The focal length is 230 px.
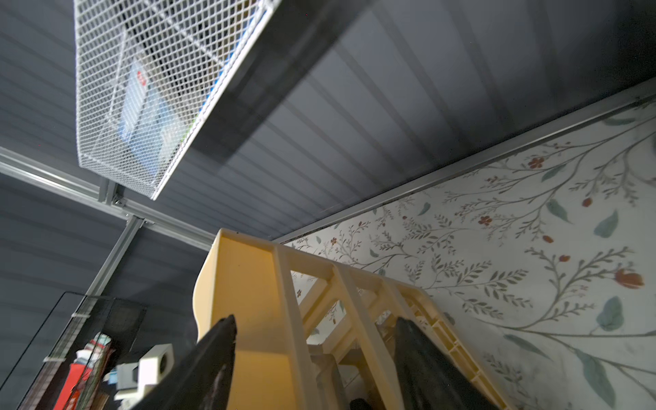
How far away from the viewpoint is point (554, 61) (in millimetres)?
281

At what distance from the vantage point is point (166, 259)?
755 mm

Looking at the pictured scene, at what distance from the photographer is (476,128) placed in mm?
368

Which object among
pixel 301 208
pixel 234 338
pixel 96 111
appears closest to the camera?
pixel 234 338

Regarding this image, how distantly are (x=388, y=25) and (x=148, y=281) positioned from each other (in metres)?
0.857

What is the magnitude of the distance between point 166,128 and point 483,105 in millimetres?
456

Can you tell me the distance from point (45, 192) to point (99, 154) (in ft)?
1.632

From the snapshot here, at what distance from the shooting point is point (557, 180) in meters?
0.276

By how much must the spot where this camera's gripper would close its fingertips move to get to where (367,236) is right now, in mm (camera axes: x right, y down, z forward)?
(98, 15, 369)

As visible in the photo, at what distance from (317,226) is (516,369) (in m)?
0.435

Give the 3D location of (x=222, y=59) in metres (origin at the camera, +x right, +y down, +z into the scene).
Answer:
(-0.086, -0.118, 0.206)

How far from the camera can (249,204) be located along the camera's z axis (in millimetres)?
666

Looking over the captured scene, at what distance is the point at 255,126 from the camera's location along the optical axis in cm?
42.8

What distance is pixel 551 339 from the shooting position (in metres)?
0.230

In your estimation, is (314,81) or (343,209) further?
(343,209)

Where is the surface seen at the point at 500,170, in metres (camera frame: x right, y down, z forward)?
(0.261, -0.041, 0.328)

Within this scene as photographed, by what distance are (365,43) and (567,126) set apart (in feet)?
0.926

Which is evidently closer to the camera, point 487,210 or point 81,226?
point 487,210

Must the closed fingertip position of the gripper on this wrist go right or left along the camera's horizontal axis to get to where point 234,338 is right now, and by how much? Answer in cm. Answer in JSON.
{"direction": "left", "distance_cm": 3.2}

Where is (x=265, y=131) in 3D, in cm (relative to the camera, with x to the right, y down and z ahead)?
(-10.0, -12.3, 43.5)

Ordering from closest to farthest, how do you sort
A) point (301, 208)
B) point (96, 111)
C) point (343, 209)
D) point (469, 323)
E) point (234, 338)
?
point (234, 338) → point (469, 323) → point (96, 111) → point (343, 209) → point (301, 208)

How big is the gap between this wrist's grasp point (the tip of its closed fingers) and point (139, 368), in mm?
278

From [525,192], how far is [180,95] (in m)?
0.437

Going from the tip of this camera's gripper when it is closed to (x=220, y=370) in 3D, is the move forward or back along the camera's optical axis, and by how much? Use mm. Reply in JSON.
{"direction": "back", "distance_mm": 21}

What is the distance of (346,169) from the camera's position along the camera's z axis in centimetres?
48.8

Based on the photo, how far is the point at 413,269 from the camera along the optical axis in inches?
14.32
